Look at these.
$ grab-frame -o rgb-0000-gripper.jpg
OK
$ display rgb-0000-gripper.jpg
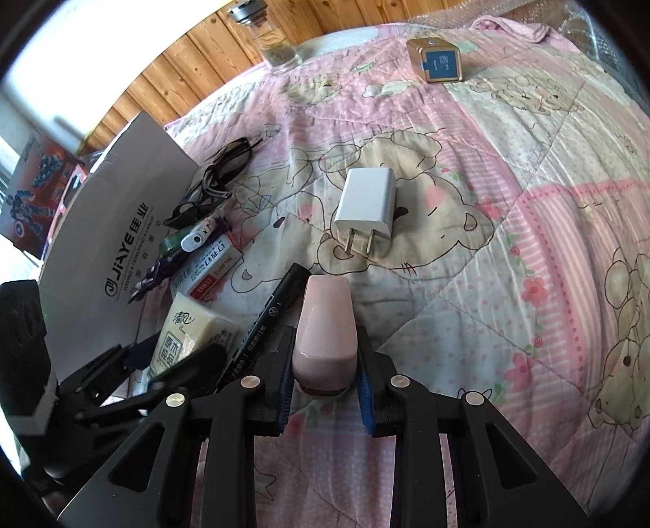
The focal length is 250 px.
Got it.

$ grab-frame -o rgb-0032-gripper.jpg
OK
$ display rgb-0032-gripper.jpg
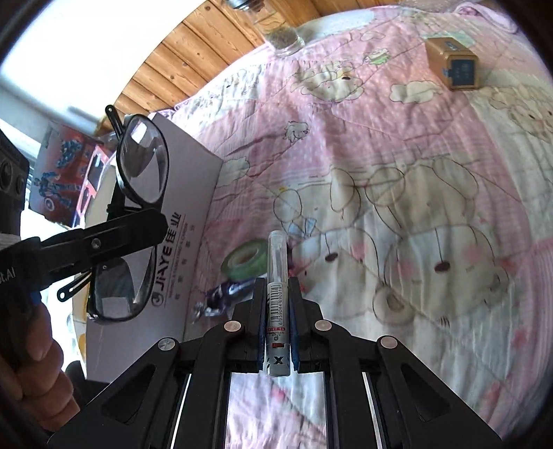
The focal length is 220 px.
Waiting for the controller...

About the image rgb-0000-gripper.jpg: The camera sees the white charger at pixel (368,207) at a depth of 13.5 cm.
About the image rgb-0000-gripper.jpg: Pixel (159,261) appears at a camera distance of 17.5 cm.
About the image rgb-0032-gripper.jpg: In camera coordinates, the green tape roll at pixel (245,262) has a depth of 17.9 cm.
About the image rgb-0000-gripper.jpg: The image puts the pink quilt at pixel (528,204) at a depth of 11.2 cm.
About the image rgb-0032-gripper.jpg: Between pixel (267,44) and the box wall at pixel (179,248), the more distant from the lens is pixel (267,44).
